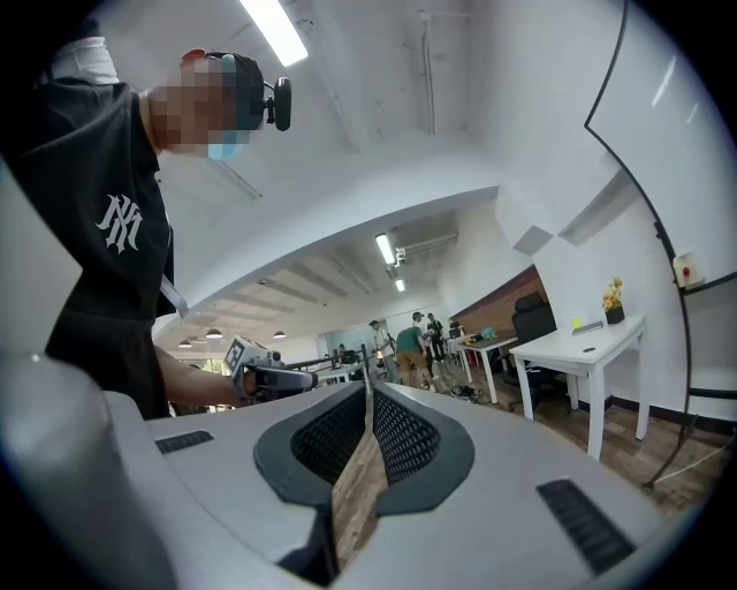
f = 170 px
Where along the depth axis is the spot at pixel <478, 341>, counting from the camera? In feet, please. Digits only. 7.0
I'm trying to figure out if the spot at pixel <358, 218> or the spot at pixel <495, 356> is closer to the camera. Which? spot at pixel <358, 218>
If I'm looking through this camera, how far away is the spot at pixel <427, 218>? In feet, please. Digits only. 9.4
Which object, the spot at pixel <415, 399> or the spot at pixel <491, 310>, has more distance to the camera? spot at pixel <491, 310>
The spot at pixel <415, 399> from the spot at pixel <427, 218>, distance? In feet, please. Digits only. 10.9
